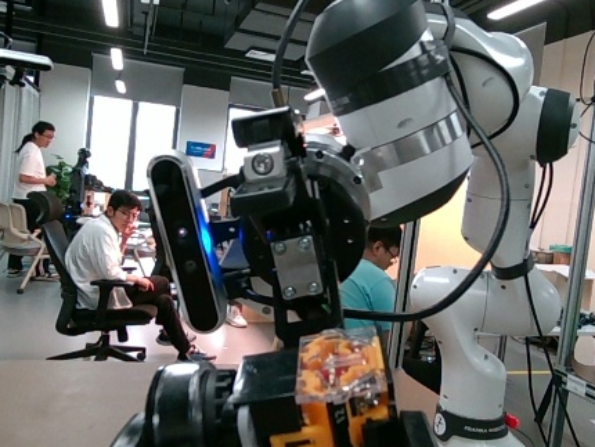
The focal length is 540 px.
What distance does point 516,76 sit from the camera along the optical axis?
0.551 metres

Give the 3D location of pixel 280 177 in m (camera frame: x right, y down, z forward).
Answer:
(-0.008, -0.021, 0.248)

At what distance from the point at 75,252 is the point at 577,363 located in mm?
2590

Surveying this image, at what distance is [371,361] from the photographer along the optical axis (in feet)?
0.473

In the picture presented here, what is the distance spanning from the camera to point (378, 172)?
1.221 ft

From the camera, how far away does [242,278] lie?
11.15 inches

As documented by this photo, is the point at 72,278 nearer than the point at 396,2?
No

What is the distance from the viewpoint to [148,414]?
0.145m

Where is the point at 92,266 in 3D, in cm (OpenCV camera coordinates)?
(-115.5, 24.2, 304.5)

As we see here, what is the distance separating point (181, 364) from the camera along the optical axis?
0.158 m

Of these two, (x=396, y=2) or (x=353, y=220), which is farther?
(x=396, y=2)

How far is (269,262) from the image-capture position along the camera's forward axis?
0.269 meters

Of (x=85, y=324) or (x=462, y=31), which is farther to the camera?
(x=85, y=324)

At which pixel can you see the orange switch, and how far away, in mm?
(313, 428), 136 mm

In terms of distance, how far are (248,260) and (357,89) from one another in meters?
0.148

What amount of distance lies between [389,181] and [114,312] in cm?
292.7

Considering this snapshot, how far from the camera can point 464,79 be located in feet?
1.792

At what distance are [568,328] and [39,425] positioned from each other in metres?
1.595
